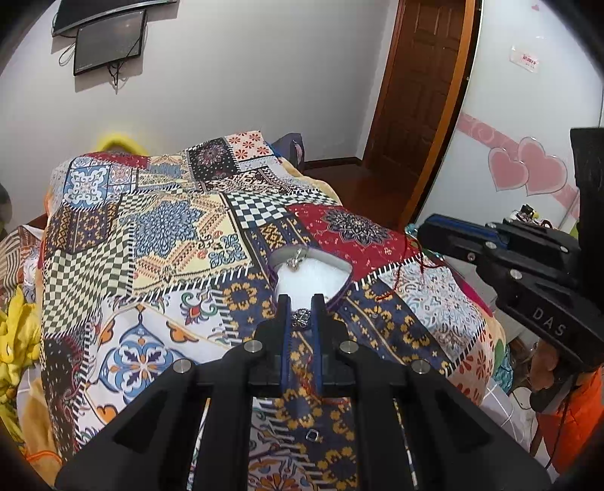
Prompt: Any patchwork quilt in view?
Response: yes

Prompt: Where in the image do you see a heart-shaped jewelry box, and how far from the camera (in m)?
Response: 339,266, 0.27 metres

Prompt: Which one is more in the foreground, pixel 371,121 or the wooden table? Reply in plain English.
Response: This photo doesn't show any wooden table.

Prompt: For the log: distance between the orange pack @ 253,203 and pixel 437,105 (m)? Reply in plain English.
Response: I'd need a view that shows the orange pack, and this one doesn't.

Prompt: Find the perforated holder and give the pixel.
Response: I don't see any perforated holder in this image.

